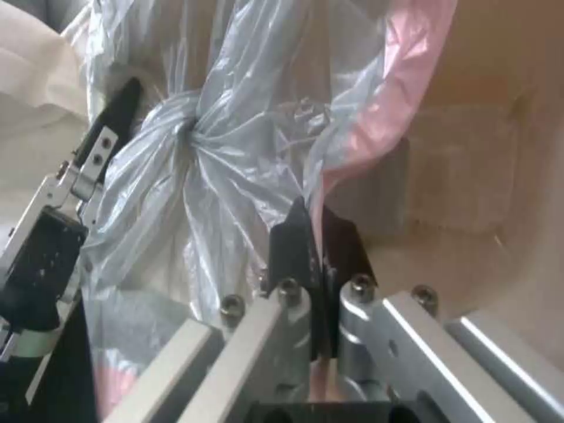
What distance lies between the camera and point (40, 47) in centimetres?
35.2

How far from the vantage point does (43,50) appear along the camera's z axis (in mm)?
355

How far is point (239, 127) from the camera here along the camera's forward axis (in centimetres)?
16.9

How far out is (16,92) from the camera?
0.34 meters

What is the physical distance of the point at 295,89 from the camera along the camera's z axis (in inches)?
6.49

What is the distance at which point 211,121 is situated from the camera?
17.6 cm

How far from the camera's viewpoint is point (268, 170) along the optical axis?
0.17 meters

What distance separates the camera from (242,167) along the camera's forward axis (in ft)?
0.55

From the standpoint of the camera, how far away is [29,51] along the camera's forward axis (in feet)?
1.12
